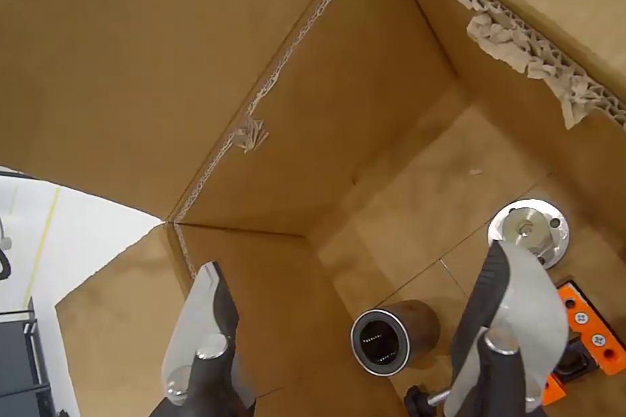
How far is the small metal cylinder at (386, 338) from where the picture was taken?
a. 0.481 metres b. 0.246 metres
b. 0.246 metres
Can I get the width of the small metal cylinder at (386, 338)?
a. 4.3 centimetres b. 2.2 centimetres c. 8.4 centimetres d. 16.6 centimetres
a. 4.3 centimetres
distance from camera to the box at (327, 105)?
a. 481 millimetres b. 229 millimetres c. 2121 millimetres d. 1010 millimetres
b. 229 millimetres
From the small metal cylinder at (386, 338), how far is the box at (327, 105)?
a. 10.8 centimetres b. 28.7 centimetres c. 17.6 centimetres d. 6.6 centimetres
c. 17.6 centimetres
